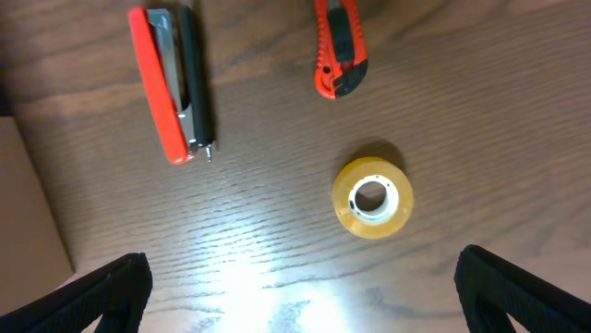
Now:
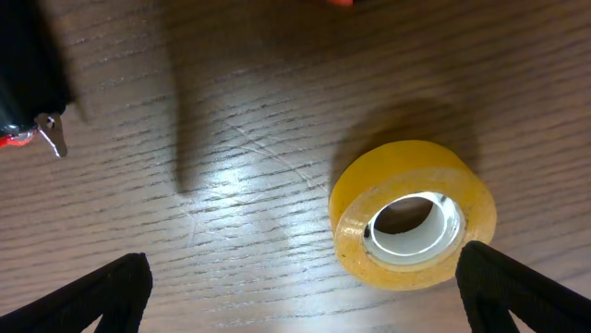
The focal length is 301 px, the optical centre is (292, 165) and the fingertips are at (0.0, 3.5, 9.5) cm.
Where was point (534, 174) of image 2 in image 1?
[435, 175]
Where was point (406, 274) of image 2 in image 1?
[374, 227]
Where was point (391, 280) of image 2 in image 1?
[367, 231]
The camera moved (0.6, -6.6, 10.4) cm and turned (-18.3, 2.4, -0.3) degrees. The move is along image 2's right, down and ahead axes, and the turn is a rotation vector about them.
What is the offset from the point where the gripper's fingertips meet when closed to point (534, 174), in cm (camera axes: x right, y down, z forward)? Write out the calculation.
Same point in image 1: (435, 175)
Lens distortion: small
With the camera's turn undone = (435, 175) rotated by (18.3, -2.4, 0.3) degrees = (425, 78)
Shift in x = 425 − 534 = -109 px
Pixels from centre = 425 − 292 = 133 px
Depth = (focal length × move right − pixels from centre × move ahead) ÷ shift = (301 × 0.6 − 133 × 10.4) ÷ (-109) = (180.6 − 1383.2) ÷ (-109) = -1202.6 ÷ (-109) = 11.0 cm
Right of the camera ≈ 9.0 cm
Down from the camera ≈ 0.3 cm
Offset = (right, down, depth) − fingertips = (9.0, 0.3, 11.0) − (0.0, 3.5, 9.5) = (9.0, -3.2, 1.5) cm
Would the fingertips close on that exact spot? no
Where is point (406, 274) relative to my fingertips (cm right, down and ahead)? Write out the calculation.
Same point in image 1: (374, 227)
Lens distortion: small
With the camera's turn undone = (374, 227) rotated by (18.3, -2.4, 0.3) degrees = (359, 130)
Shift in y = 130 − 274 = -144 px
Pixels from centre = 130 − 165 = -35 px
Depth = (focal length × move down − pixels from centre × move ahead) ÷ shift = (301 × (-6.6) − (-35) × 10.4) ÷ (-144) = (-1986.6 − (-364)) ÷ (-144) = -1622.6 ÷ (-144) = 11.3 cm
Right of the camera = (x − centre x) × depth ÷ focal length = (406 − 292) × 11.3 ÷ 301 = 4.3 cm
Down from the camera = (y − centre y) × depth ÷ focal length = (274 − 165) × 11.3 ÷ 301 = 4.1 cm
Offset = (right, down, depth) − fingertips = (4.3, 4.1, 11.3) − (0.0, 3.5, 9.5) = (4.3, 0.6, 1.8) cm
Would the fingertips close on that exact spot? maybe
